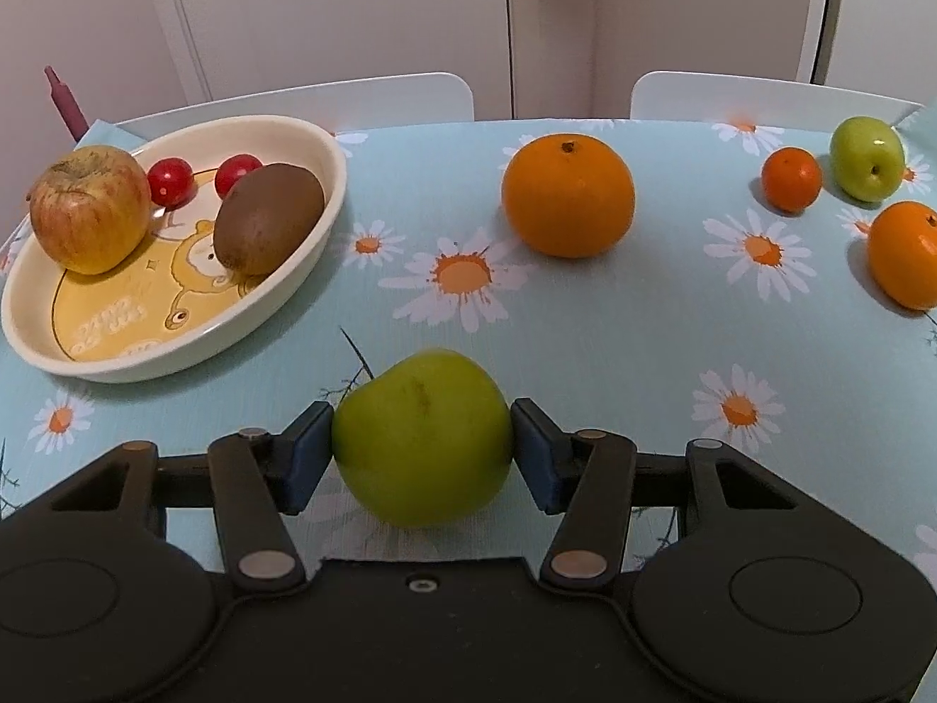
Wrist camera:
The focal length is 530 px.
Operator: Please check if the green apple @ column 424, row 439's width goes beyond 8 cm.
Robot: No
